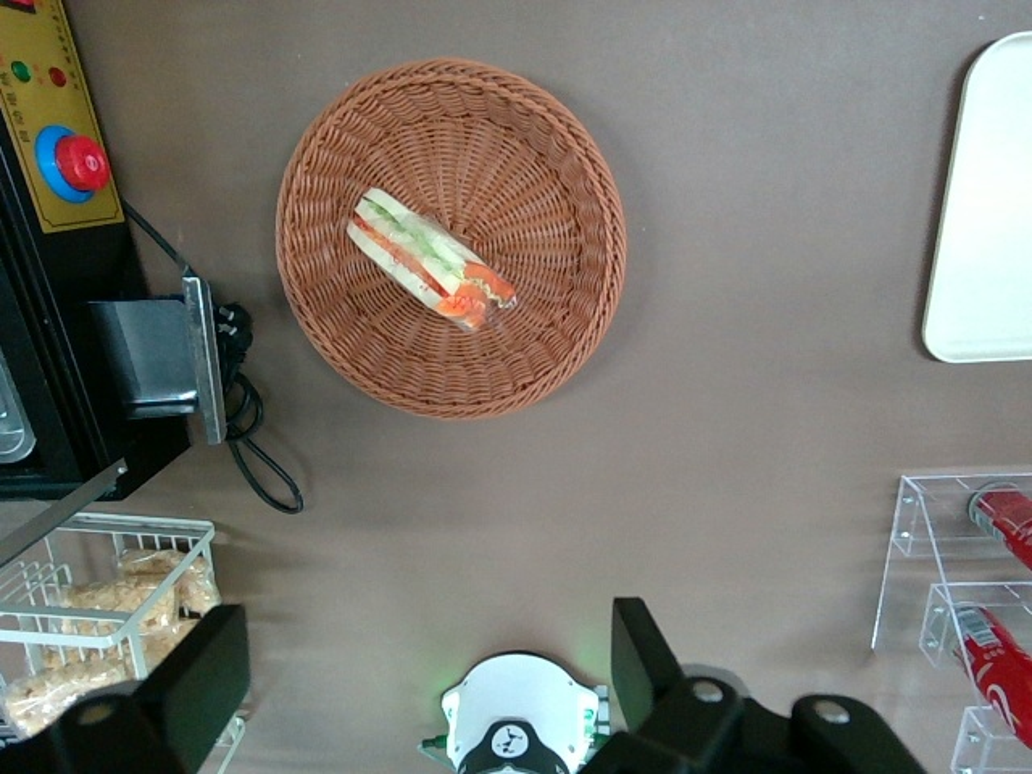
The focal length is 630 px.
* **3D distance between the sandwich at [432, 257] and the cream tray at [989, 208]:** 47.1 centimeters
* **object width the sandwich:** 5.3 centimeters
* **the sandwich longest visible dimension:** 14.3 centimeters
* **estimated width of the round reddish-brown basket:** 29.1 centimeters
